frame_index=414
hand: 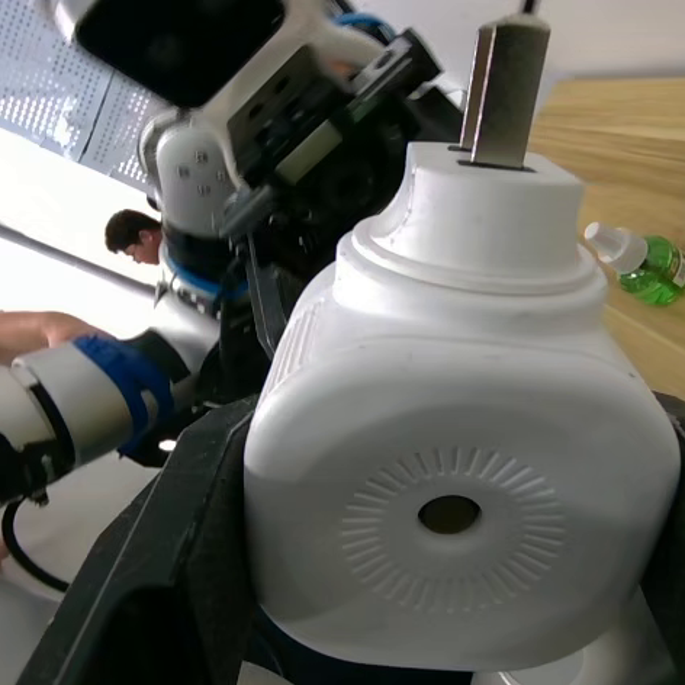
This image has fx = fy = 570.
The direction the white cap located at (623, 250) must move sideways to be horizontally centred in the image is left.
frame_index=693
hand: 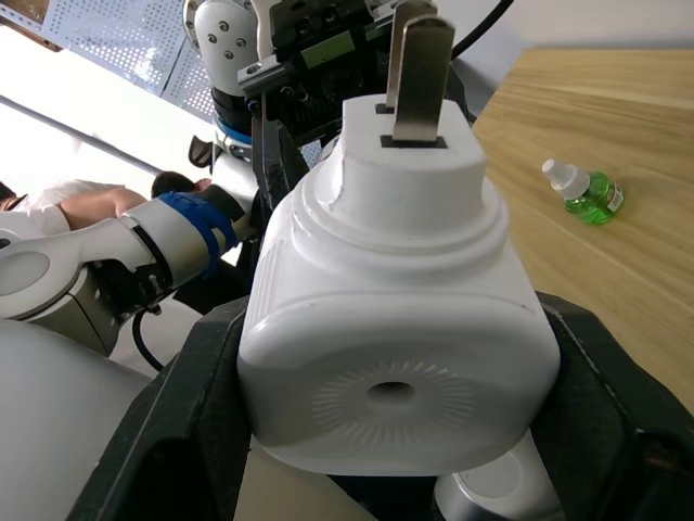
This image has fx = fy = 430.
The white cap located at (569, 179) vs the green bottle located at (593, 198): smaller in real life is the white cap.
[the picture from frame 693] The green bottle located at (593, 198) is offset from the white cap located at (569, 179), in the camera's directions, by 2.8 cm right, 1.6 cm down and 0.9 cm forward.
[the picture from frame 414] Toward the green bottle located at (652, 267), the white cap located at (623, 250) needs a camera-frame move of 2.7 cm right, 1.1 cm down and 1.3 cm forward.
